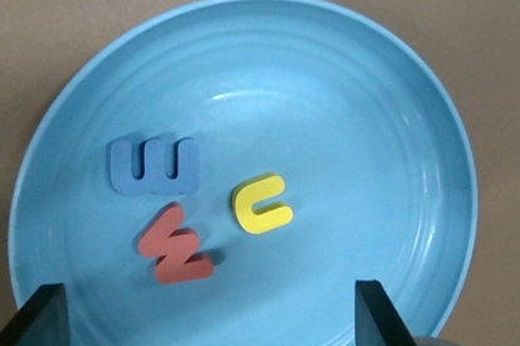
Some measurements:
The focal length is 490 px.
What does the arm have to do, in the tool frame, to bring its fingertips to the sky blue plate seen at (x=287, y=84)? right 3.0 cm, then up 6.5 cm, then forward 5.6 cm
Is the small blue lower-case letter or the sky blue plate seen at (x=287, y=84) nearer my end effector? small blue lower-case letter
